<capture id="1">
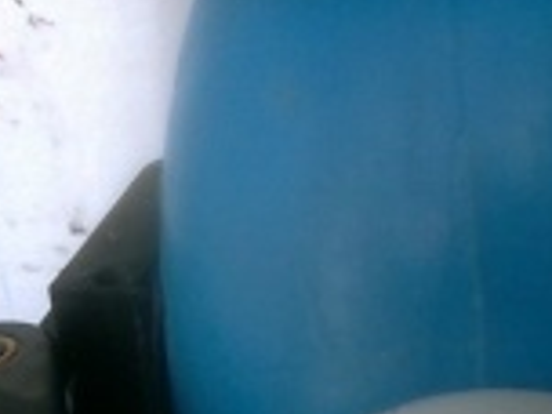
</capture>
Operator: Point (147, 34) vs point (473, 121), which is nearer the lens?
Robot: point (473, 121)
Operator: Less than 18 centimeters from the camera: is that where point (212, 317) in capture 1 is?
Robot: Yes
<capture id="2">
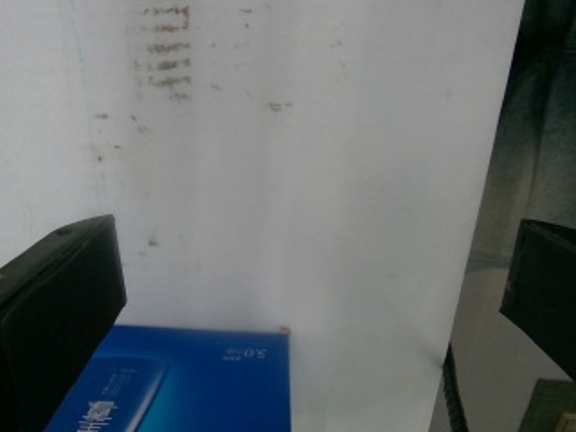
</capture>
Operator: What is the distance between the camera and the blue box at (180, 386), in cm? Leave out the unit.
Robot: 27.7
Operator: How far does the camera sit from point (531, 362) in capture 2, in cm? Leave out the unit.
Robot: 122.2
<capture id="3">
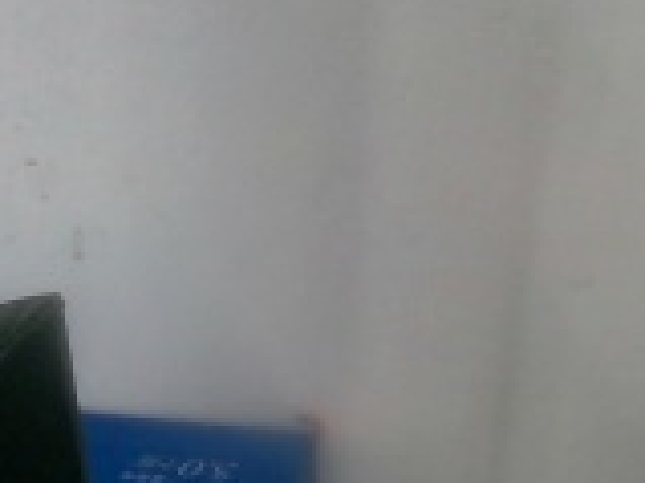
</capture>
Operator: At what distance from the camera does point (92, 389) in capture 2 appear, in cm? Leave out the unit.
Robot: 26.4
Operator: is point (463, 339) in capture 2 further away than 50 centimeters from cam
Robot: Yes
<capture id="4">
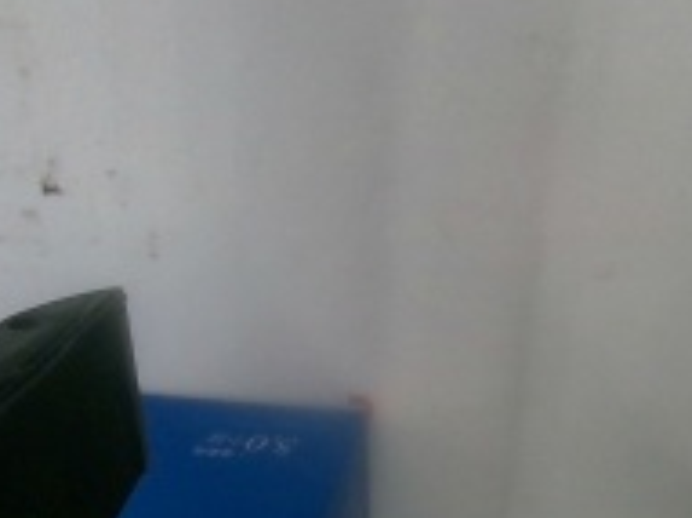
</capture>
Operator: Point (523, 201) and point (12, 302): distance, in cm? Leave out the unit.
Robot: 19.7
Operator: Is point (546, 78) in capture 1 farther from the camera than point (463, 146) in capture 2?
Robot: No
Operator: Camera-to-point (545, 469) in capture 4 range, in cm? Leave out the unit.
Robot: 29.1
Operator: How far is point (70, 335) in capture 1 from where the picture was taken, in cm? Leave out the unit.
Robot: 8.0
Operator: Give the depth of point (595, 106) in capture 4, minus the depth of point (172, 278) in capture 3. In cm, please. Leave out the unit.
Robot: -4.5
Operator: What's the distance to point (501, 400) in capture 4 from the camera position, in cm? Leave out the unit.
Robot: 28.6
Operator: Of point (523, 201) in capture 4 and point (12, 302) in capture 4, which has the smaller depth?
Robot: point (523, 201) in capture 4
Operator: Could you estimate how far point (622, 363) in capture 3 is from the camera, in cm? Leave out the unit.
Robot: 26.7
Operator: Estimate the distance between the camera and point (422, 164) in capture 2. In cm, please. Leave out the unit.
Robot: 29.6
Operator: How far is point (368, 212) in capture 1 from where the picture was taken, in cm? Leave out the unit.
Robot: 6.7
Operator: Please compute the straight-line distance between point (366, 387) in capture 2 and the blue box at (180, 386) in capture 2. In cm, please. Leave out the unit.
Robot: 17.8
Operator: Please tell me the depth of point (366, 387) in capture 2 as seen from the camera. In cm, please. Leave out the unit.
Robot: 36.6
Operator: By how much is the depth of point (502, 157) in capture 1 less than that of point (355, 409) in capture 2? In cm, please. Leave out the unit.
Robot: 30.9
